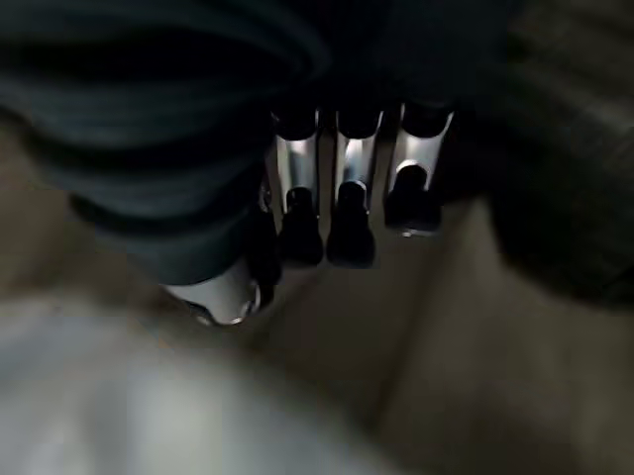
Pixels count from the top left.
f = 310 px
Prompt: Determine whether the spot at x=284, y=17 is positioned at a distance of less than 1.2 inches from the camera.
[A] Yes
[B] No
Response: [B] No

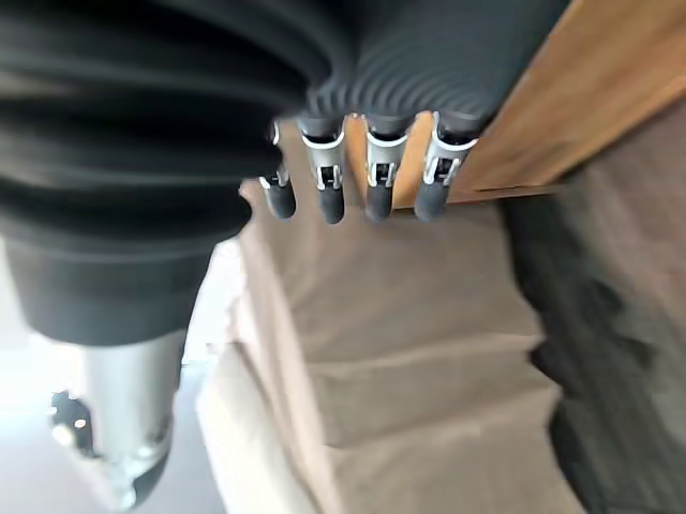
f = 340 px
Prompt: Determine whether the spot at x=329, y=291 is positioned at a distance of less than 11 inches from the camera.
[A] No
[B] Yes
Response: [A] No

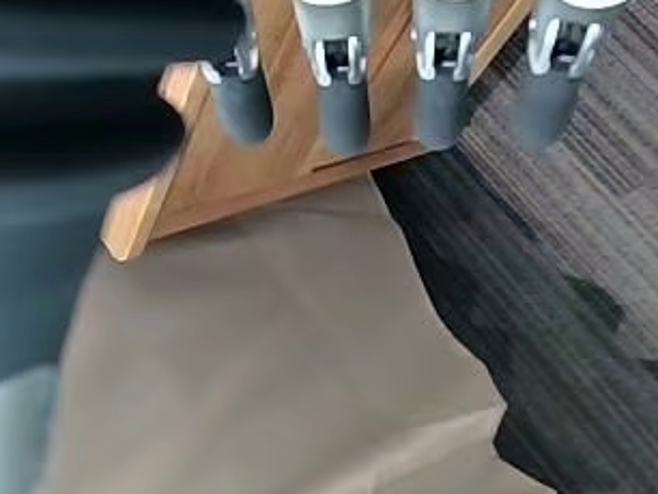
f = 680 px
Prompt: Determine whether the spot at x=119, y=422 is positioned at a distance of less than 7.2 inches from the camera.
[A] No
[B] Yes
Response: [A] No

